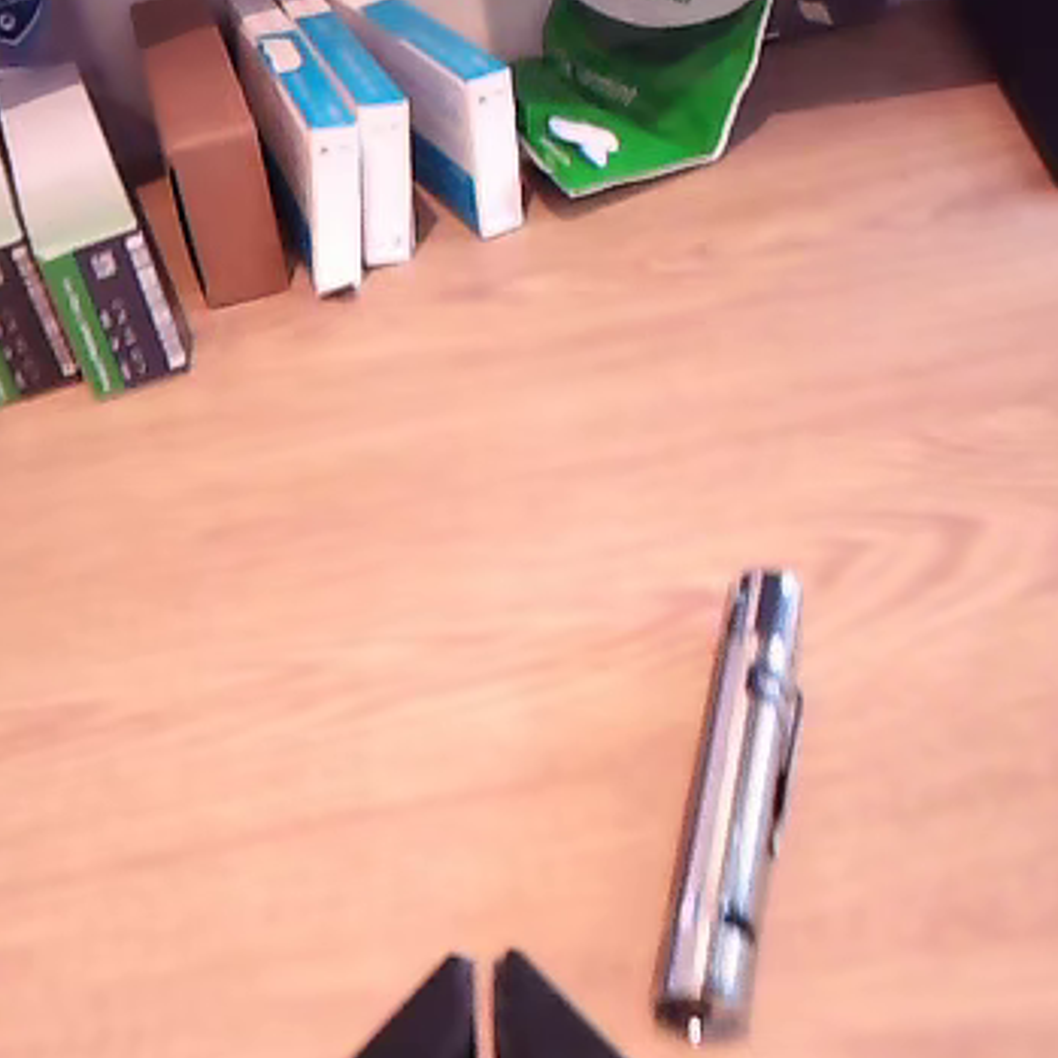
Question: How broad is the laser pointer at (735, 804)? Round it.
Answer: approximately 0.02 metres

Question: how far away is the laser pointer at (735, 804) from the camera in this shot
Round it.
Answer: approximately 0.26 metres

